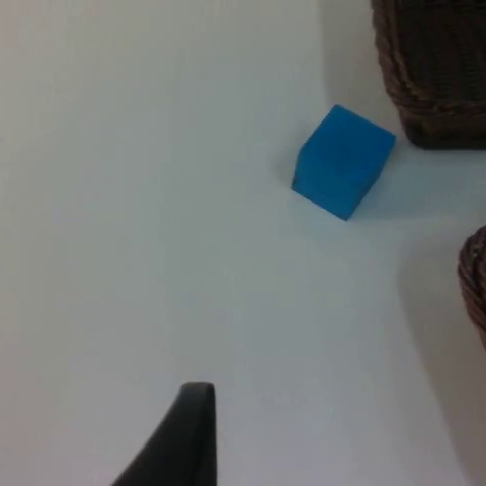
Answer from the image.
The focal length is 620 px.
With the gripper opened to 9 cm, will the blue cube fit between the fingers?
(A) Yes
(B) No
(A) Yes
